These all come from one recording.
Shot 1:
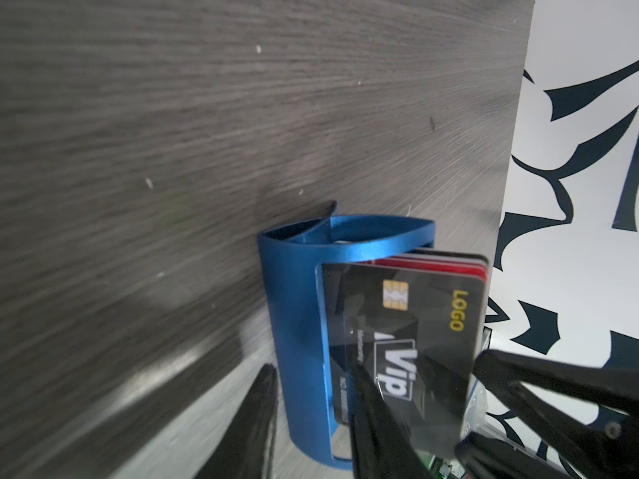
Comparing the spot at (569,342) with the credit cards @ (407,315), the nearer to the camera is the credit cards @ (407,315).
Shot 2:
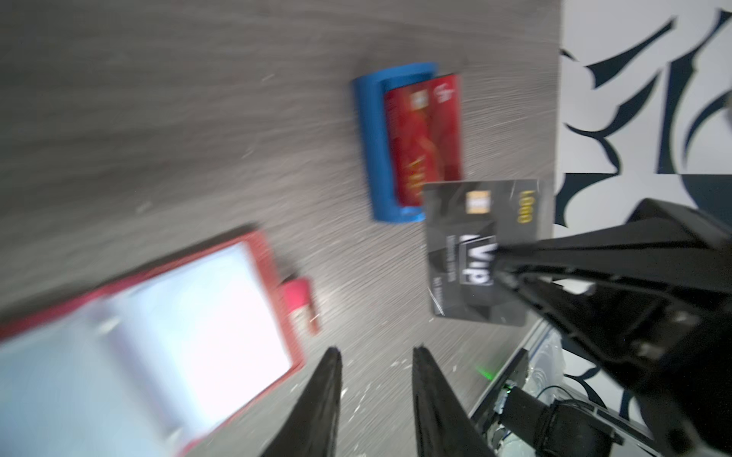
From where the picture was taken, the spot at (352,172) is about 20.1 centimetres away.
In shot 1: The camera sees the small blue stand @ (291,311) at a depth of 9.3 centimetres.
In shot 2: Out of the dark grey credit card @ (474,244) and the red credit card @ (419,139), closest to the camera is the dark grey credit card.
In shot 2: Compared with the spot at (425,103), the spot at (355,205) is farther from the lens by 2.9 centimetres.
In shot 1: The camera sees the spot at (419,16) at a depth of 14.3 centimetres.
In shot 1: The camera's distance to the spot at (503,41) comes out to 28.4 centimetres.
